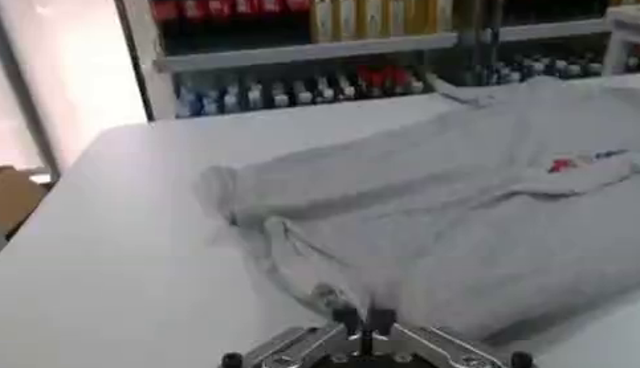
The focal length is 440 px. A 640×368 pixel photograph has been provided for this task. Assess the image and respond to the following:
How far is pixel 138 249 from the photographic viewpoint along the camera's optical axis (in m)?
0.340

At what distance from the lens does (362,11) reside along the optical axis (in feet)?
4.223

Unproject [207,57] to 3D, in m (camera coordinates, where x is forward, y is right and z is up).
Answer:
(1.247, -0.312, 0.350)

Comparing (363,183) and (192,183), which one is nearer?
(363,183)

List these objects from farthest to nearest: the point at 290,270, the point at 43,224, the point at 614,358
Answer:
the point at 43,224, the point at 290,270, the point at 614,358

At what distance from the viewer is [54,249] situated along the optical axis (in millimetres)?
348

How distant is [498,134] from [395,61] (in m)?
1.130

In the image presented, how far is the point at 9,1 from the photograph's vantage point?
169.4 centimetres

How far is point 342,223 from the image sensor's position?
1.105 ft

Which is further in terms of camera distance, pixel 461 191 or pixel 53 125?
pixel 53 125

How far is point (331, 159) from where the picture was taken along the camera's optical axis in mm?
421

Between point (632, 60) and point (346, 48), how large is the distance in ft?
3.315

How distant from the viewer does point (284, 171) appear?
0.409 metres

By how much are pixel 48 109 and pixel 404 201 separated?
1973 mm

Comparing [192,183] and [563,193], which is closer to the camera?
[563,193]

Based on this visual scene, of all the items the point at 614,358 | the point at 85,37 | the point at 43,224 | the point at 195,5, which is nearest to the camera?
the point at 614,358

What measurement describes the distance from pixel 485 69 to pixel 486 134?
3.017ft

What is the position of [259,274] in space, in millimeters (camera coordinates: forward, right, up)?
(304, -42, -64)

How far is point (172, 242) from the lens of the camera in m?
0.346

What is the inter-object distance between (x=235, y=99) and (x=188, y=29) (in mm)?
225

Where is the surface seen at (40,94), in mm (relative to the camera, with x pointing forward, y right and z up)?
(1850, -1146, 365)

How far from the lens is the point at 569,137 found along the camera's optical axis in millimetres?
440

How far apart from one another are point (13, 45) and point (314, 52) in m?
1.275
